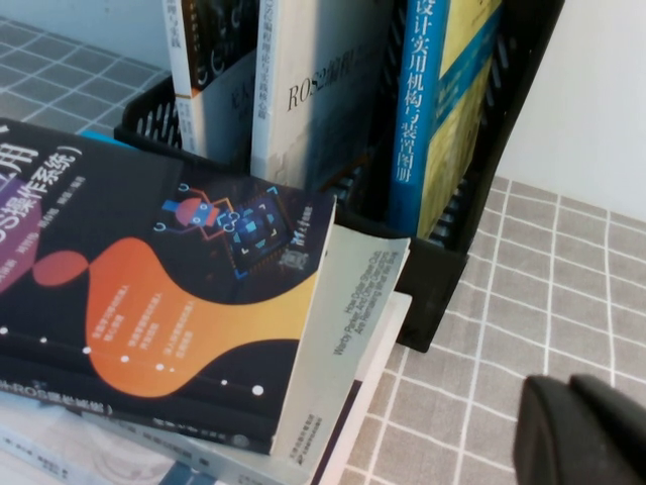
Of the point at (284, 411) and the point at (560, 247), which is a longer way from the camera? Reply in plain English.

Of the point at (284, 411) and the point at (560, 247), the one sitting further away is the point at (560, 247).

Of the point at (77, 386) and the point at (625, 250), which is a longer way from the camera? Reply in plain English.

Of the point at (77, 386) and the point at (625, 250), the one sitting further away is the point at (625, 250).

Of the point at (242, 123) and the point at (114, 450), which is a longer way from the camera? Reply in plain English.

Of the point at (242, 123) and the point at (114, 450), the one sitting further away is the point at (242, 123).

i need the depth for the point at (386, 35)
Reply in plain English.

The depth at the point at (386, 35) is 54.4cm.

